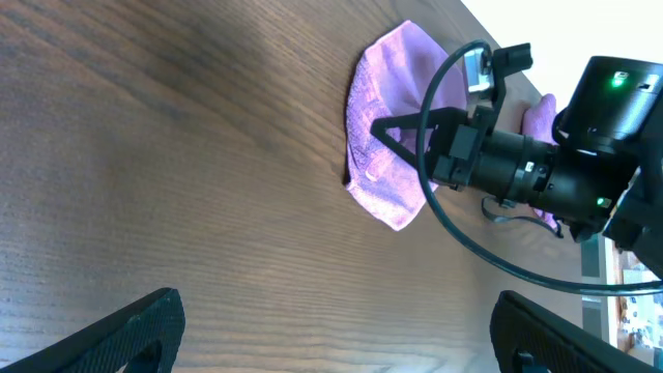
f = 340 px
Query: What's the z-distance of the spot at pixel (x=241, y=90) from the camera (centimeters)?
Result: 27.1 centimeters.
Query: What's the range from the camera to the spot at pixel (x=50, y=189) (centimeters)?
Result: 18.8 centimeters.
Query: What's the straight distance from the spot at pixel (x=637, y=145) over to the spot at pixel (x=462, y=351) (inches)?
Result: 13.6 inches.
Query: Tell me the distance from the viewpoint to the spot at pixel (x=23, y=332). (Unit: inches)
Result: 7.0 inches.
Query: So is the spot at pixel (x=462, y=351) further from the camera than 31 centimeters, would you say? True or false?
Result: True.
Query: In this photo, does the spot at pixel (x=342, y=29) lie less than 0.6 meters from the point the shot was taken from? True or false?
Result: True.
